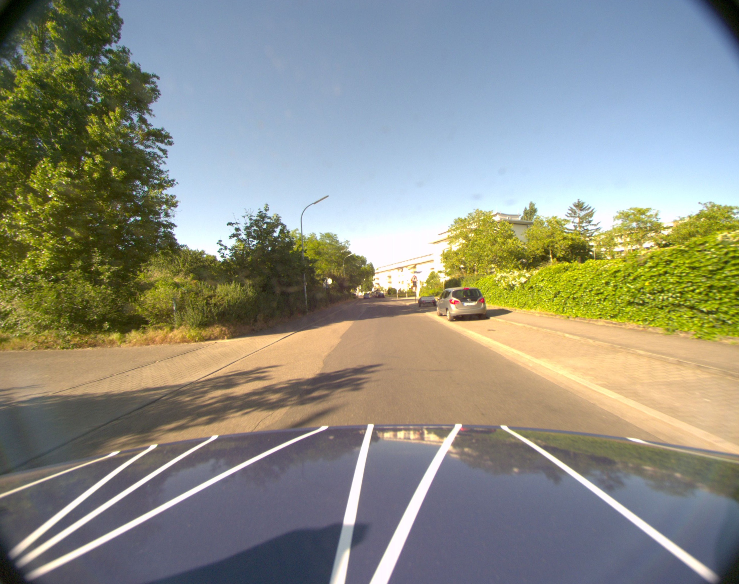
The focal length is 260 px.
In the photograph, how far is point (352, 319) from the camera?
16393 millimetres

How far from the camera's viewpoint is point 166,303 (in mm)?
9617

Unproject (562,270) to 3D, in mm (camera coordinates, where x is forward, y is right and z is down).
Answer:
(10617, 7853, -986)

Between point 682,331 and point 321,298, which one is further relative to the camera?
point 321,298

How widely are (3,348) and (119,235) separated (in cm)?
568

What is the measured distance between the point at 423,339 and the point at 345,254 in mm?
47898

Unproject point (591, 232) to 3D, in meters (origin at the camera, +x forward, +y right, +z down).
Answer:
(58.17, 49.37, -14.00)

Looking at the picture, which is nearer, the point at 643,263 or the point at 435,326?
the point at 643,263

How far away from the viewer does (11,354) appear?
944cm

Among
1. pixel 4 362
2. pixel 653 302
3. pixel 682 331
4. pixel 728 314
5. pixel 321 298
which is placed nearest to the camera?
pixel 728 314

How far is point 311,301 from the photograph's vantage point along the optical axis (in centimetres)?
2175

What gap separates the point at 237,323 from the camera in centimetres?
1088

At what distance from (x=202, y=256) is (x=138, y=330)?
5565 centimetres

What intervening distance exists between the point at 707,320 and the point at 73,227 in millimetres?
19326

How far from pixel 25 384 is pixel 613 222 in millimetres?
70020

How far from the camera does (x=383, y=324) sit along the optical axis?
12351 millimetres

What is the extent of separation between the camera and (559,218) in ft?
156

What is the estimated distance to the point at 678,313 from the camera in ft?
20.1

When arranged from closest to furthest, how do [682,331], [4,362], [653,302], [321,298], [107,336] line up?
[682,331]
[653,302]
[4,362]
[107,336]
[321,298]

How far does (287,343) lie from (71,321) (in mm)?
7569

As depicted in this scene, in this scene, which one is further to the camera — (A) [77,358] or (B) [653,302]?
(A) [77,358]

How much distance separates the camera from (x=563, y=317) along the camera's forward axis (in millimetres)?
9865

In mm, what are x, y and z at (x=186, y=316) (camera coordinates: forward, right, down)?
(9685, -6885, 814)
